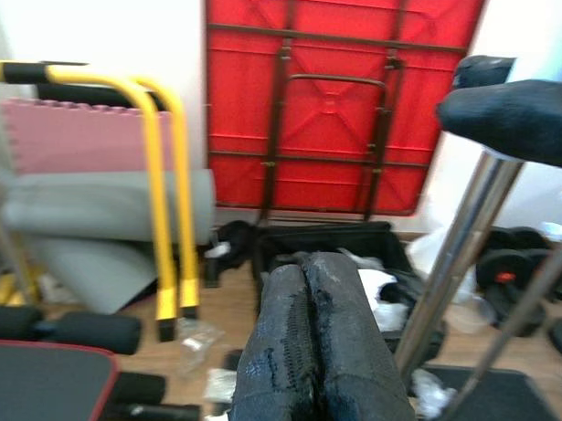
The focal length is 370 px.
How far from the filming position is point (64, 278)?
3.332ft

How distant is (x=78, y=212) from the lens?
3.244 feet

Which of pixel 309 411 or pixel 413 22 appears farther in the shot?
pixel 413 22

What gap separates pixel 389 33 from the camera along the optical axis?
1101 mm

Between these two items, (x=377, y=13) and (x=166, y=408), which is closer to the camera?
(x=166, y=408)

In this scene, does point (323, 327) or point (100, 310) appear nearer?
point (323, 327)

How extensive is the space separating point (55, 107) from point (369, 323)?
4.199ft

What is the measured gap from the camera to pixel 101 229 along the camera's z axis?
1.018 m

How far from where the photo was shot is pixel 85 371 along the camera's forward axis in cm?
51.2

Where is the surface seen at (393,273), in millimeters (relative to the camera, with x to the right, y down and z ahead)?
(323, 181, 1049)

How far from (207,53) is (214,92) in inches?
4.40

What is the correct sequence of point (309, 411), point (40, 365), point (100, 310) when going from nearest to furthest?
1. point (309, 411)
2. point (40, 365)
3. point (100, 310)

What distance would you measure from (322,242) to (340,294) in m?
1.055

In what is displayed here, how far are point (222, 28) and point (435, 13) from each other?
2.067 feet

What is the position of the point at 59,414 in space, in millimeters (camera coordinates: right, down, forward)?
(-274, 253, 460)

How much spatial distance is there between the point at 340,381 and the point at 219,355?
1027 millimetres

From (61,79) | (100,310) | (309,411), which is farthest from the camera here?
(100,310)

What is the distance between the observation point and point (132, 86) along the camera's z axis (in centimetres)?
87.8

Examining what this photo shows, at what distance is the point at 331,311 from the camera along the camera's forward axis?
72 millimetres

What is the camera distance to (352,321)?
6.9 cm

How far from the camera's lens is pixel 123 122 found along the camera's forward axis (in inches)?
44.55

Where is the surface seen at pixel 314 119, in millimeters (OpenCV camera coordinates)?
(112, -295, 1195)

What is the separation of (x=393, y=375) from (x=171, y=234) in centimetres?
109.7
